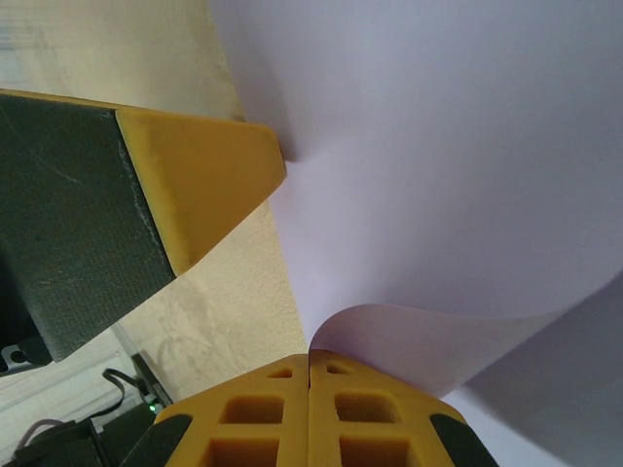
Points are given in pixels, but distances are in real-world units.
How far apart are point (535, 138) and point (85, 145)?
0.08 m

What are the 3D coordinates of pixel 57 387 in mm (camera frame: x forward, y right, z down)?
(660, -437, 272)

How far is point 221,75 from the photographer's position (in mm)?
121

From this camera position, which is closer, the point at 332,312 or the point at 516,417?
the point at 516,417

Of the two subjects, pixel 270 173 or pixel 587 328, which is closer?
pixel 587 328

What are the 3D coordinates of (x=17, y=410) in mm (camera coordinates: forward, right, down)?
(626, -481, 294)

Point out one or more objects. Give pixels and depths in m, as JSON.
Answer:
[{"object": "sheet", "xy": [438, 146], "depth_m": 0.072}]

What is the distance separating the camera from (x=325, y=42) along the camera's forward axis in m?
0.08

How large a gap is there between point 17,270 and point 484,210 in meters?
0.09

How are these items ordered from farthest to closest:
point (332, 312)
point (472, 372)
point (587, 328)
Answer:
point (332, 312), point (472, 372), point (587, 328)

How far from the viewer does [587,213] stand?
0.06 metres

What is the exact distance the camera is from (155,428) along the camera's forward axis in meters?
0.06

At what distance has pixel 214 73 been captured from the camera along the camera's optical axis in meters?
0.12

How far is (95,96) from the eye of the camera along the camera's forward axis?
243 millimetres

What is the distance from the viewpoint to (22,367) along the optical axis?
91 mm

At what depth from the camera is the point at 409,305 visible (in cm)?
9.2

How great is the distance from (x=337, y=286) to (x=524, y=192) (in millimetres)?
60

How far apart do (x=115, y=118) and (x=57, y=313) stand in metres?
0.04
